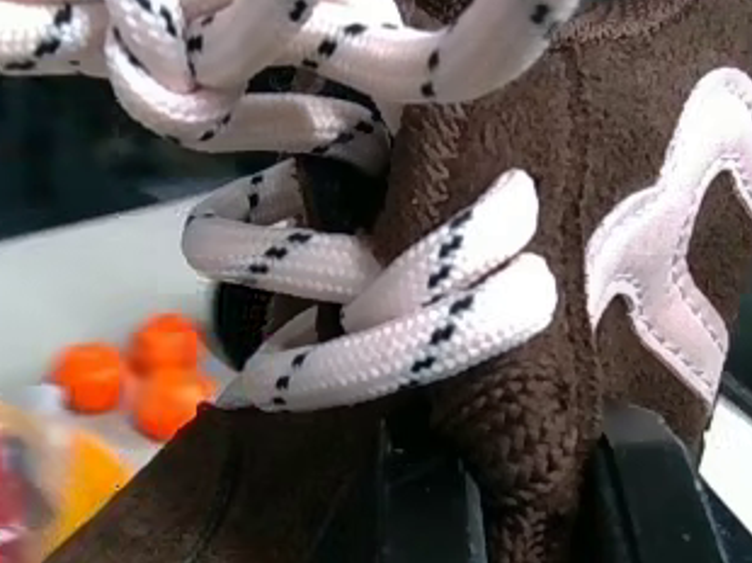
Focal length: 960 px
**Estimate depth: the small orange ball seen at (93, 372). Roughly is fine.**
502 mm.

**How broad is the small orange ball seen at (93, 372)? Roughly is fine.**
37 mm.

